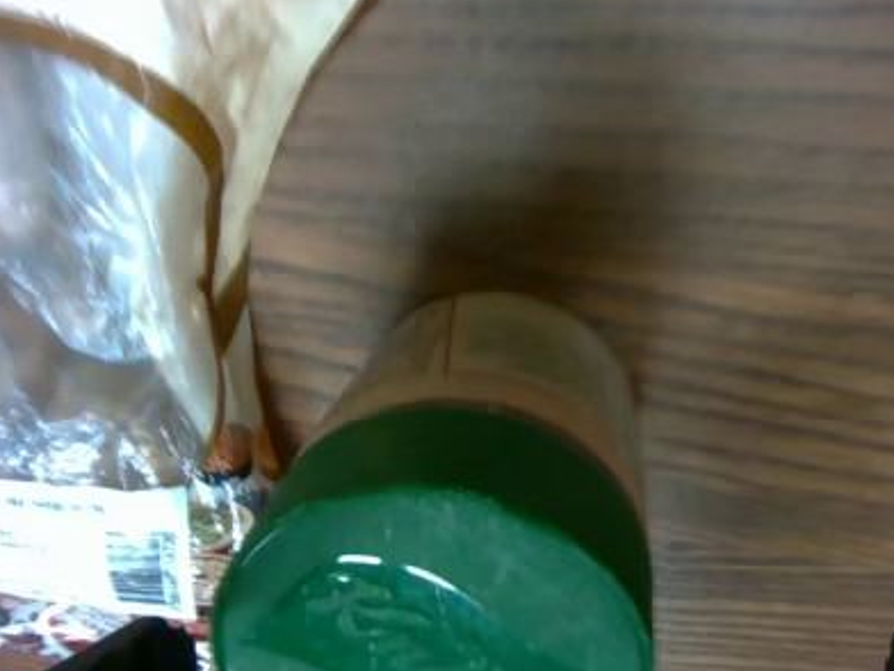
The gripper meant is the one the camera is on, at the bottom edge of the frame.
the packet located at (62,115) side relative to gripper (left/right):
left
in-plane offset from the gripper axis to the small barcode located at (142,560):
0.09 metres left / 0.03 metres down
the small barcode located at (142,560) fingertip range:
0.12 metres
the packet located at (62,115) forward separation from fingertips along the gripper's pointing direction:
0.07 metres
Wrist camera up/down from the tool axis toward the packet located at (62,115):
up
